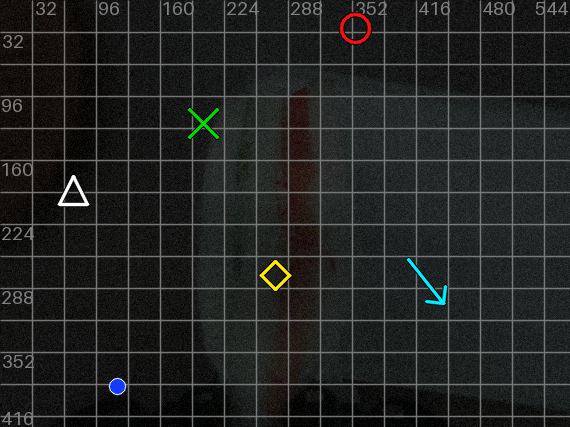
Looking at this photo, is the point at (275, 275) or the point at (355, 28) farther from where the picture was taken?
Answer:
The point at (355, 28).
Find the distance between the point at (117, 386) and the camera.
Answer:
~45.7cm.
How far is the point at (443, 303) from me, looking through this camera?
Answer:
~42.3cm.
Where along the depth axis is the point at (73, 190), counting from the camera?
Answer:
~42.3cm.
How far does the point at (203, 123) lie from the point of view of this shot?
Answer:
~40.7cm.
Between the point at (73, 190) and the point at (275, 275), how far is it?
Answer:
~33.4cm.
